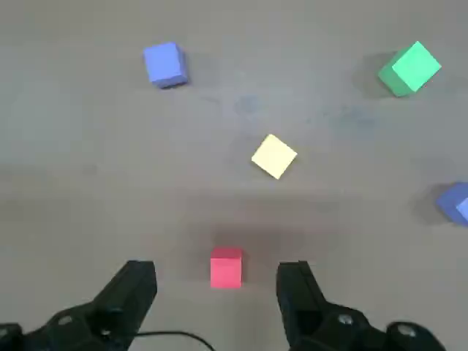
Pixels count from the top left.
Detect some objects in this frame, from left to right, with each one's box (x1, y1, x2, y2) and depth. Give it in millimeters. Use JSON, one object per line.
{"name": "blue cube", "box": [143, 42, 189, 88], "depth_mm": 503}
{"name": "red cube", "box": [211, 247, 242, 289], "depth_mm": 544}
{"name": "yellow cube", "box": [252, 135, 297, 179], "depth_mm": 515}
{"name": "green cube", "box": [378, 42, 441, 97], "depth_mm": 478}

